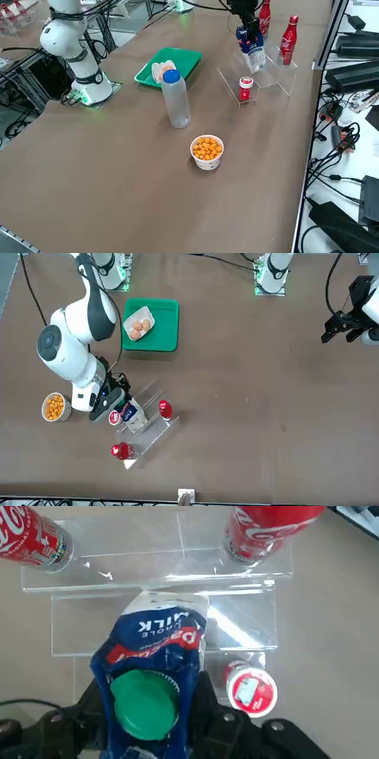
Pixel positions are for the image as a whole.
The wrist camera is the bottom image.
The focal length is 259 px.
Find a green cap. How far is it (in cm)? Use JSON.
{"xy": [145, 704], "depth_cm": 9.9}
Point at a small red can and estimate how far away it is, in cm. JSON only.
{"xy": [250, 689], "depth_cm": 28.7}
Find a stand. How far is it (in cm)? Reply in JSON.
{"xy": [161, 575], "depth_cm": 26.6}
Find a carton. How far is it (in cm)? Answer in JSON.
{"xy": [153, 665], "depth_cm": 10.3}
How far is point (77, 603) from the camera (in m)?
0.427
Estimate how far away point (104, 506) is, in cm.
43.1
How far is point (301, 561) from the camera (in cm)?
39.5
